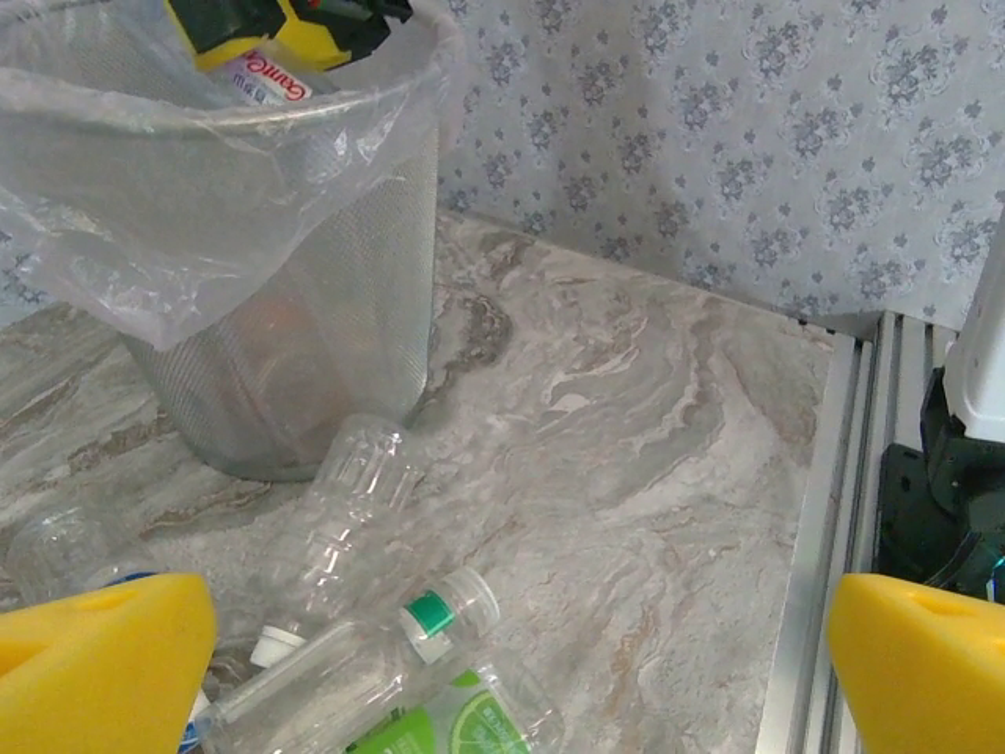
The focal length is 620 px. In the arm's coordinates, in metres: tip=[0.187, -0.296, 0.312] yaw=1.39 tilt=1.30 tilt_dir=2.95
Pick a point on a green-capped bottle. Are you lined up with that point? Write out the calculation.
Green-capped bottle: at (394, 651)
Going straight down, the gripper lands: below the image
Gap right in the image ~ -0.062 m
Gap up in the image ~ 0.123 m
Image right, in the arm's axes = (cos(yaw), sin(yaw)) = (cos(1.39), sin(1.39)) = (0.180, 0.984)
Image up, in the arm's axes = (-sin(yaw), cos(yaw)) = (-0.984, 0.180)
Move = gap right * image right + gap up * image up = -0.062 * (0.180, 0.984) + 0.123 * (-0.984, 0.180) = (-0.132, -0.039) m
Goal = tip + move = (0.187, -0.296) + (-0.132, -0.039) = (0.055, -0.335) m
Length of the move = sqrt((-0.132)**2 + (-0.039)**2) = 0.138 m
Lined up (within 0.02 m)? 0.138 >= 0.02, so no
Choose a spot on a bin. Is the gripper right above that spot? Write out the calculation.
Bin: at (300, 330)
Going straight down, the gripper lands: below the image
Gap right in the image ~ -0.125 m
Gap up in the image ~ 0.249 m
Image right, in the arm's axes = (cos(yaw), sin(yaw)) = (cos(1.39), sin(1.39)) = (0.180, 0.984)
Image up, in the arm's axes = (-sin(yaw), cos(yaw)) = (-0.984, 0.180)
Move = gap right * image right + gap up * image up = -0.125 * (0.180, 0.984) + 0.249 * (-0.984, 0.180) = (-0.268, -0.078) m
Goal = tip + move = (0.187, -0.296) + (-0.268, -0.078) = (-0.081, -0.374) m
Length of the move = sqrt((-0.268)**2 + (-0.078)**2) = 0.279 m
Lined up (within 0.02 m)? 0.279 >= 0.02, so no
